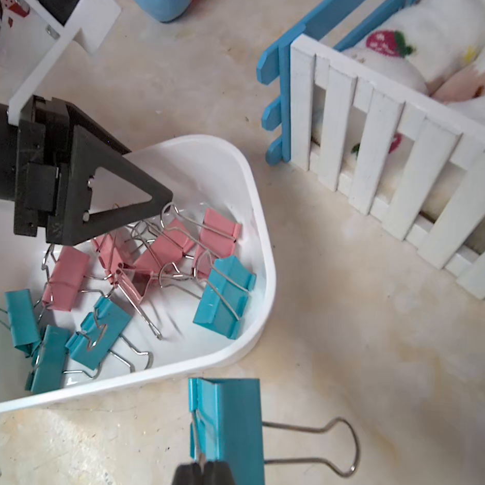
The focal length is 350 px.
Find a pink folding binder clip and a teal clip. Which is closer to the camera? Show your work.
Pink folding binder clip: at (173, 243), depth ~ 29.0 cm
Teal clip: at (232, 280), depth ~ 25.8 cm
Comparison: 25.8 < 29.0
Closer to the camera: teal clip
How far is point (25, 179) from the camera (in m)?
0.200
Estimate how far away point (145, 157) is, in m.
0.269
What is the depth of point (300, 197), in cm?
29.5
